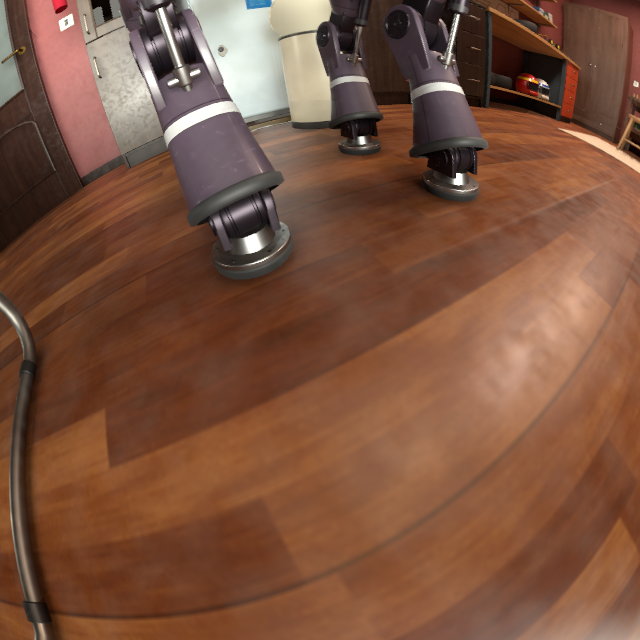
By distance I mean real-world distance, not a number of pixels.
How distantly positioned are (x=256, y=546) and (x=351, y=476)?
7.8 cm

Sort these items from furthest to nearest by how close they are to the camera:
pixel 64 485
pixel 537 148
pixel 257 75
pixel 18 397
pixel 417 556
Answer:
pixel 257 75 > pixel 537 148 > pixel 18 397 > pixel 64 485 > pixel 417 556

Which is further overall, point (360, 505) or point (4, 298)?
point (4, 298)

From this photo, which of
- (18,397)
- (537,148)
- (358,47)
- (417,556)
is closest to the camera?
(417,556)

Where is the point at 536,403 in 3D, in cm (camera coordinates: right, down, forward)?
(16.9, 6.5, 16.6)

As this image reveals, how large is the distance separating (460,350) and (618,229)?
21.61 inches

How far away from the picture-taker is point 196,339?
0.808ft

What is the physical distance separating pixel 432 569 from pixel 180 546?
6.45 inches

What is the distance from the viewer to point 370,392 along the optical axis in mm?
196

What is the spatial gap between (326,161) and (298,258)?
1.117ft

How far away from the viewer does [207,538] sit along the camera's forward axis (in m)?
0.135

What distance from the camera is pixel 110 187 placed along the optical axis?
0.805m

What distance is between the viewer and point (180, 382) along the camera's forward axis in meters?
0.217

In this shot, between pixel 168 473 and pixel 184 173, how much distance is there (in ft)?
0.849

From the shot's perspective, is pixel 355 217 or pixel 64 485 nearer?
pixel 64 485

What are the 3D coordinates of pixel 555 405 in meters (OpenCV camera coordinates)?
(0.189, 0.069, 0.161)

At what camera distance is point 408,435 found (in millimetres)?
171

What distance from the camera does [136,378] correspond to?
22.3cm

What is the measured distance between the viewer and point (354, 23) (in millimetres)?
350

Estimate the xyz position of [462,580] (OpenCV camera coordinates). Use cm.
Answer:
(8.6, 15.8, 10.1)

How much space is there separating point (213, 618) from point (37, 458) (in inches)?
9.90

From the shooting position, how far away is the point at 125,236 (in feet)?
1.424

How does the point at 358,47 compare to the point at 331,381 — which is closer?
the point at 331,381
